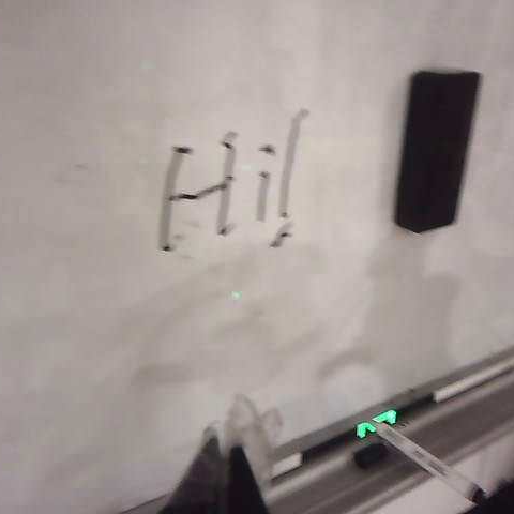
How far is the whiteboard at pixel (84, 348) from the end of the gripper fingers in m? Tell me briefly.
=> Looks like 0.242 metres.
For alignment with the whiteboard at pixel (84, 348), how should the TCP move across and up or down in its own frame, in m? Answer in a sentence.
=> It's 0.110 metres to the left and 0.122 metres down in the gripper's frame.
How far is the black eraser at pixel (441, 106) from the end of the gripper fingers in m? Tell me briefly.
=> Looks like 0.338 metres.
